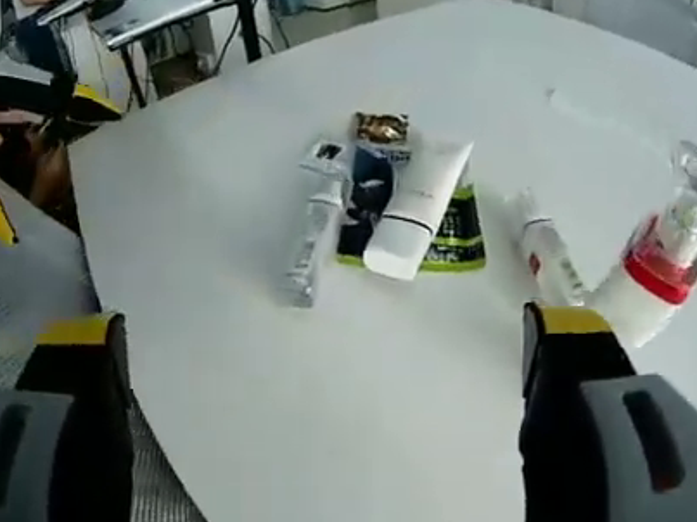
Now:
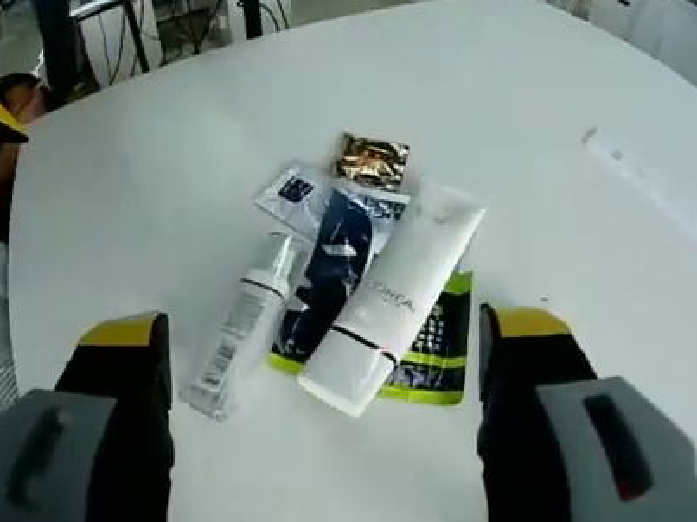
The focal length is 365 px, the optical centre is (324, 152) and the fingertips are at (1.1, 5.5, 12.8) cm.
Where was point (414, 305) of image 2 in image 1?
[434, 196]
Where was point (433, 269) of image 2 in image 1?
[442, 177]
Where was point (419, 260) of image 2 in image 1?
[431, 173]
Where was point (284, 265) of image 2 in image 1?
[336, 189]
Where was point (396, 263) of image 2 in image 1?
[416, 176]
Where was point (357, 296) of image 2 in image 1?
[392, 200]
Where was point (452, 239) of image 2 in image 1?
[452, 161]
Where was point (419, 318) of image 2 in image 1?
[440, 206]
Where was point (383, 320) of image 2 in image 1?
[414, 207]
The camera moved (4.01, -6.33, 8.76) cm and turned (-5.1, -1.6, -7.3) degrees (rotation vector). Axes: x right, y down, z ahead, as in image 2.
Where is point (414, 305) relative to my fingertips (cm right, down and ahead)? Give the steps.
Match in image 1: (434, 196)
Lens distortion: too large to triangulate
Estimated depth ≈ 18.7 cm
Right of the camera ≈ 5.0 cm
Down from the camera ≈ 8.6 cm
Offset = (right, down, depth) - fingertips = (5.0, 8.6, 18.7) - (1.1, 5.5, 12.8) = (3.9, 3.1, 5.9) cm
Between the fingers? no
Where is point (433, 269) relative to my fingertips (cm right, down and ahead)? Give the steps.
Match in image 1: (442, 177)
Lens distortion: small
With the camera's turn undone = (442, 177) rotated by (5.1, 1.6, 7.3) degrees = (451, 160)
Disparity in y = 160 - 269 = -109 px
Pixels from centre = 160 - 152 = 8 px
Depth = (focal length * move down - pixels from centre * move ahead) / disparity = (365 * (-6.33) - 8 * 8.76) / (-109) = (-2310.45 - 70.08) / (-109) = -2380.53 / (-109) = 21.8 cm
Right of the camera ≈ 7.0 cm
Down from the camera ≈ 7.5 cm
Offset = (right, down, depth) - fingertips = (7.0, 7.5, 21.8) - (1.1, 5.5, 12.8) = (5.9, 2.0, 9.0) cm
Between the fingers? no
